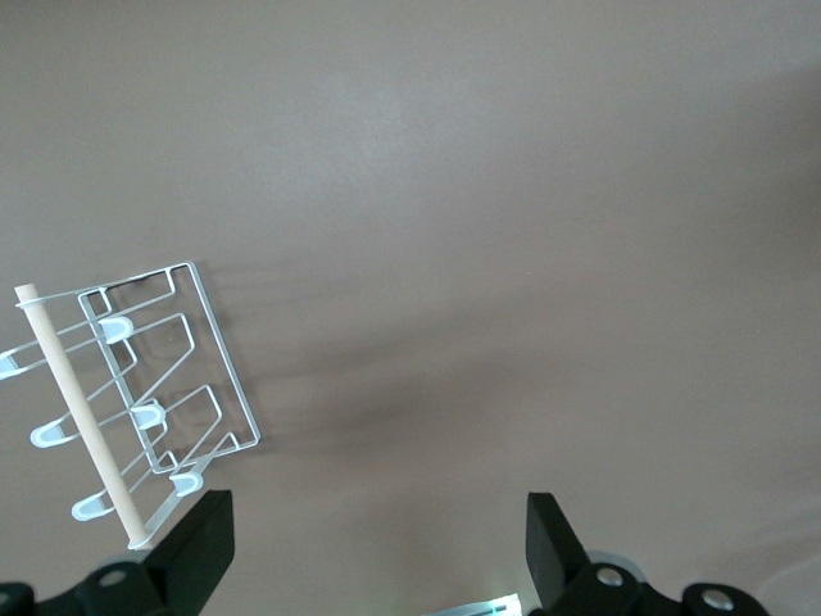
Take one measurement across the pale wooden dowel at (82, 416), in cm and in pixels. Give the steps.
Real size ≈ 23.7 cm
Endpoints: (24, 285), (141, 545)
Size in pixels = √((141 − 24)² + (545 − 285)²) = 285 px
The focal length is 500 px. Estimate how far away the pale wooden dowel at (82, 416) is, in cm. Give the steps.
Distance from the camera = focal length × real size ÷ size in pixels = 500 × 23.7 ÷ 285 = 41.6 cm
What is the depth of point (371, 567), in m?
0.639
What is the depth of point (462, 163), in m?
0.549
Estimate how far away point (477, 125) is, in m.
0.542
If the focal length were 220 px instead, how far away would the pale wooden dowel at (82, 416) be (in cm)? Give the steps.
Distance from the camera = focal length × real size ÷ size in pixels = 220 × 23.7 ÷ 285 = 18.3 cm
